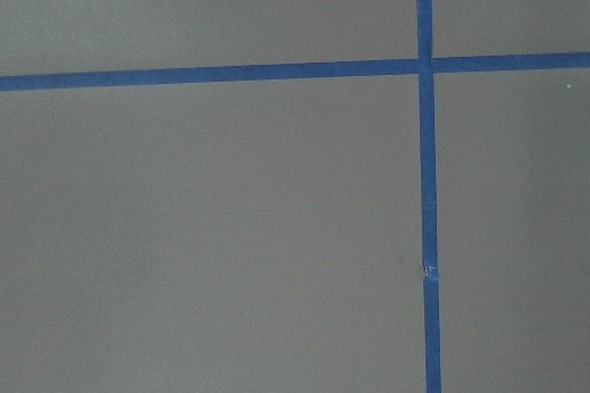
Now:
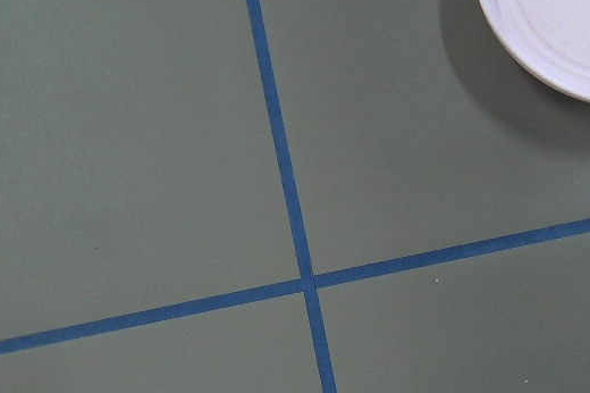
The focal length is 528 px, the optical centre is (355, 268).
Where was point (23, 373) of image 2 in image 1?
[101, 111]
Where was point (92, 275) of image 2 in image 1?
[189, 16]
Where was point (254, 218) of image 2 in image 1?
out of view
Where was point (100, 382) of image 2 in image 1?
[183, 134]
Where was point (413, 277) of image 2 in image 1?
[543, 78]
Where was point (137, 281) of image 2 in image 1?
[238, 30]
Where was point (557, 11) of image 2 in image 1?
out of view
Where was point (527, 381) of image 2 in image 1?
out of view
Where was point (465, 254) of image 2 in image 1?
out of view
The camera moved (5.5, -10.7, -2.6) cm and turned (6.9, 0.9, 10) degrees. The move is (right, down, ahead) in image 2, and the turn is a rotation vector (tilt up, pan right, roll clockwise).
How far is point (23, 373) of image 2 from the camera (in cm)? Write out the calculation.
Same point in image 1: (101, 111)
Lens distortion: small
Without the rotation = (101, 111) rotated by (-6.9, -0.9, -10) degrees = (79, 223)
Disparity in y = 223 - 373 = -150 px
Pixels from centre = 223 - 268 = -45 px
Depth = (focal length * move down - pixels from centre * move ahead) / disparity = (528 * (-10.7) - (-45) * (-2.6)) / (-150) = (-5649.6 - 117) / (-150) = -5766.6 / (-150) = 38.4 cm
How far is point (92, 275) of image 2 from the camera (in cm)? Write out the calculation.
Same point in image 1: (189, 16)
Lens distortion: small
Without the rotation = (189, 16) rotated by (-6.9, -0.9, -10) degrees = (153, 120)
Disparity in y = 120 - 275 = -155 px
Pixels from centre = 120 - 268 = -148 px
Depth = (focal length * move down - pixels from centre * move ahead) / disparity = (528 * (-10.7) - (-148) * (-2.6)) / (-155) = (-5649.6 - 384.8) / (-155) = -6034.4 / (-155) = 38.9 cm
